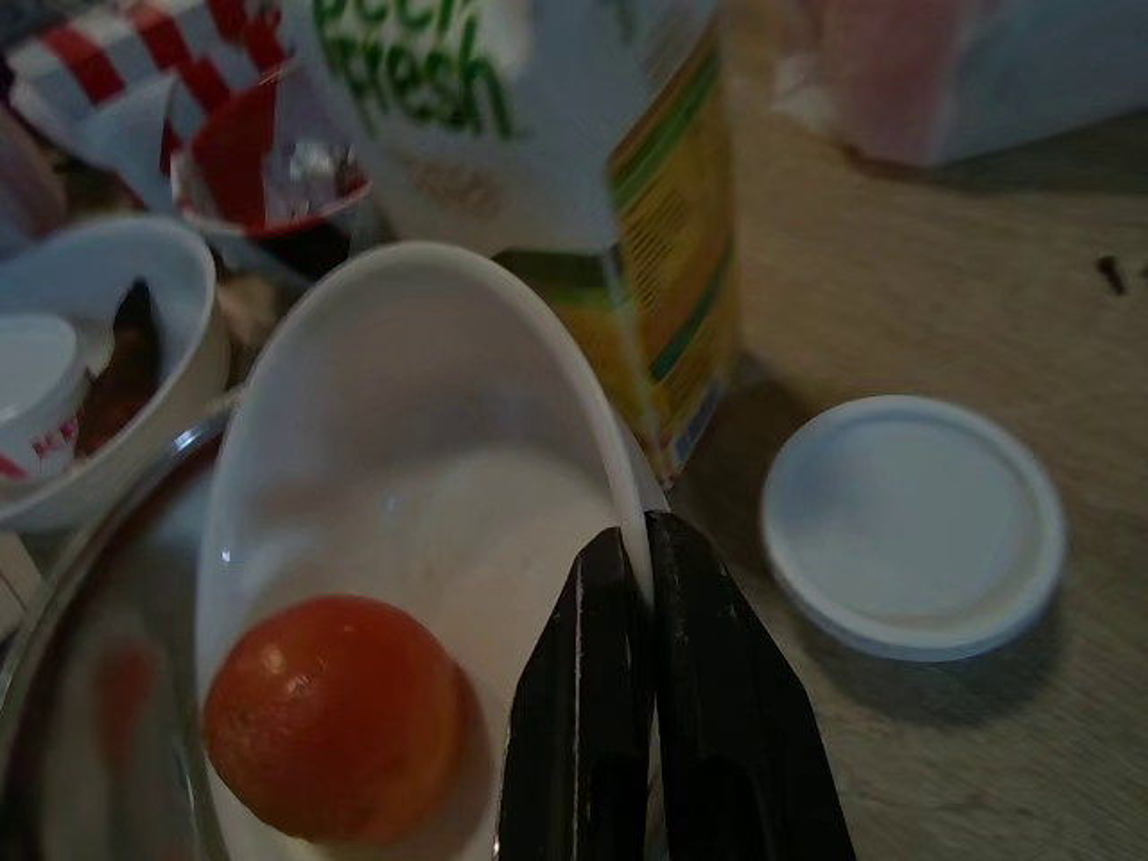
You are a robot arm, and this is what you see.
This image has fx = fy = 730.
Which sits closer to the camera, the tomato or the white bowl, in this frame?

the tomato

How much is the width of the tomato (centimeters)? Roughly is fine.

5 centimeters

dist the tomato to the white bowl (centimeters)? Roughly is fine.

7 centimeters

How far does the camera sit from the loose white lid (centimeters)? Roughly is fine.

18 centimeters

